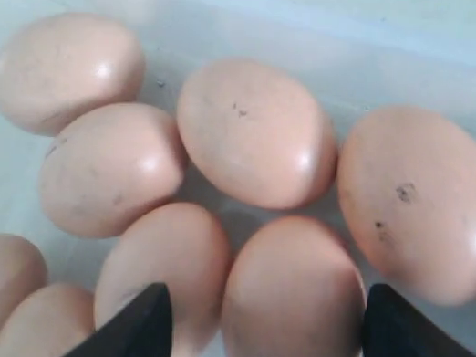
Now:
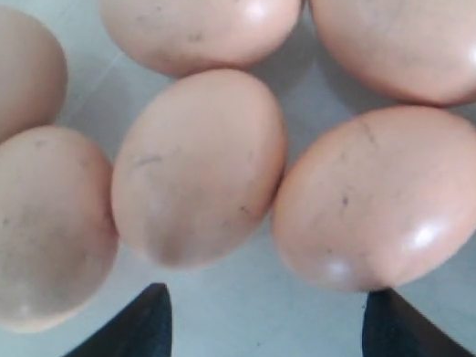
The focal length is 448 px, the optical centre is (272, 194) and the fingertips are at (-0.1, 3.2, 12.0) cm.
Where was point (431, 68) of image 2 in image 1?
[268, 180]
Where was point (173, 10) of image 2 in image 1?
[93, 191]
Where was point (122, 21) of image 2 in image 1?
[66, 216]
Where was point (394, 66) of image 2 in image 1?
[245, 183]
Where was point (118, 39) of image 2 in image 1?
[69, 229]
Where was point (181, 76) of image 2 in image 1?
[123, 230]
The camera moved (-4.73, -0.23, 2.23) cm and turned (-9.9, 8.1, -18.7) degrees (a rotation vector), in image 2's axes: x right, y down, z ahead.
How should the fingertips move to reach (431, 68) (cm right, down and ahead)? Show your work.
Match in image 1: (268, 180)
Lens distortion: small
Without the rotation = (268, 180) rotated by (9.9, -8.1, 18.7) degrees = (222, 91)
Disparity in x = 222 - 431 = -209 px
Pixels from centre = 222 - 272 = -50 px
Depth = (focal length * move right - pixels from centre * move ahead) / disparity = (448 * (-4.73) - (-50) * 2.23) / (-209) = (-2119.04 - (-111.5)) / (-209) = -2007.54 / (-209) = 9.6 cm
Right of the camera = (x - centre x) * depth / focal length = (431 - 272) * 9.6 / 448 = 3.4 cm
Down from the camera = (y - centre y) * depth / focal length = (68 - 194) * 9.6 / 448 = -2.7 cm
Offset = (right, down, depth) - fingertips = (3.4, -2.7, 9.6) - (-0.1, 3.2, 12.0) = (3.5, -5.9, -2.4) cm
Between the fingers? no
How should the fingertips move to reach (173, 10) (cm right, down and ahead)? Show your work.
Match in image 1: (93, 191)
Lens distortion: small
Without the rotation = (93, 191) rotated by (9.9, -8.1, 18.7) degrees = (34, 36)
Disparity in x = 34 - 173 = -139 px
Pixels from centre = 34 - 272 = -238 px
Depth = (focal length * move right - pixels from centre * move ahead) / disparity = (448 * (-4.73) - (-238) * 2.23) / (-139) = (-2119.04 - (-530.74)) / (-139) = -1588.3 / (-139) = 11.4 cm
Right of the camera = (x - centre x) * depth / focal length = (173 - 272) * 11.4 / 448 = -2.5 cm
Down from the camera = (y - centre y) * depth / focal length = (10 - 194) * 11.4 / 448 = -4.7 cm
Offset = (right, down, depth) - fingertips = (-2.5, -4.7, 11.4) - (-0.1, 3.2, 12.0) = (-2.4, -7.9, -0.6) cm
Between the fingers? no
